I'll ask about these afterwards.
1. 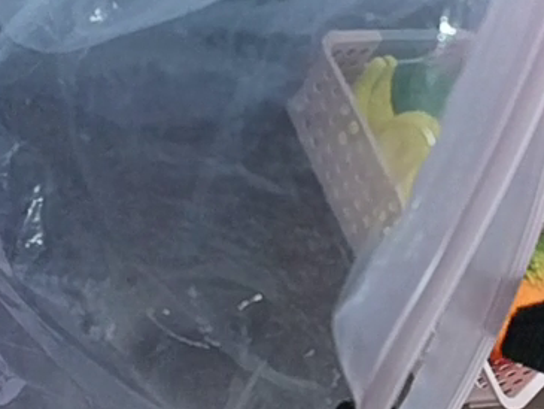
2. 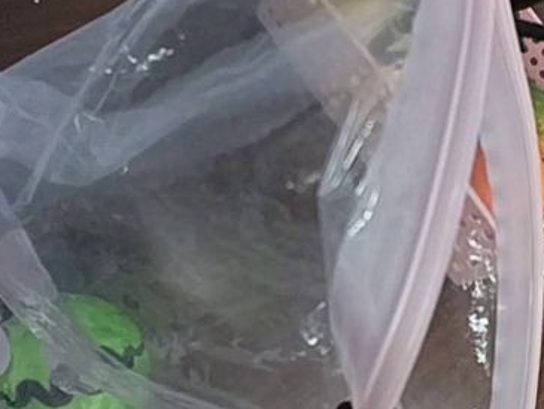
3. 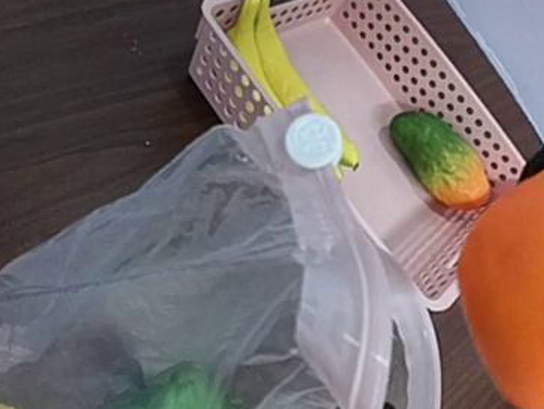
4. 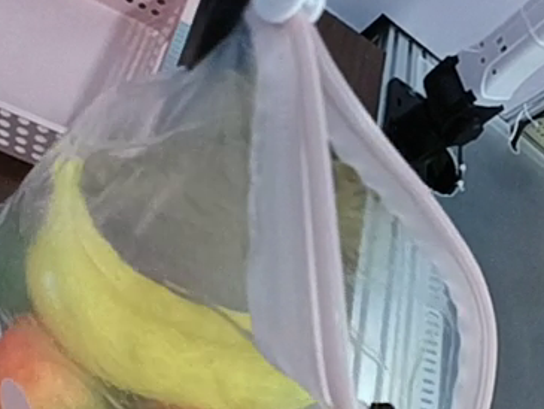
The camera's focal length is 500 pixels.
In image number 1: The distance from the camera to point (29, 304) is 27.0 cm.
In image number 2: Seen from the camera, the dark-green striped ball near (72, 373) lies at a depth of 24.9 cm.
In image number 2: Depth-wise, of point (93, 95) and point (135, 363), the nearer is point (135, 363).
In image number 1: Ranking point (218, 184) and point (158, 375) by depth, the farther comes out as point (218, 184).
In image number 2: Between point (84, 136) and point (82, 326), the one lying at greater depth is point (84, 136).
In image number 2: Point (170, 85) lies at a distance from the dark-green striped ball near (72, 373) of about 18.2 cm.
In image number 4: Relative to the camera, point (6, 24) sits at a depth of 40.1 cm.
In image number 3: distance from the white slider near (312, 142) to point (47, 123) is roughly 29.6 cm
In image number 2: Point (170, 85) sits 31.1 cm from the camera.
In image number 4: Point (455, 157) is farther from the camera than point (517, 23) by 24.5 cm.
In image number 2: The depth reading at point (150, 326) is 28.3 cm.
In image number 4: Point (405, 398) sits 46.9 cm from the camera.
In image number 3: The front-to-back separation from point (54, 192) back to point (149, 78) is 6.6 cm.
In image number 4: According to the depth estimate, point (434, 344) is 51.6 cm from the camera.
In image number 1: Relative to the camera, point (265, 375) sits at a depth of 30.4 cm.
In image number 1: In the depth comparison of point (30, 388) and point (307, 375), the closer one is point (30, 388).
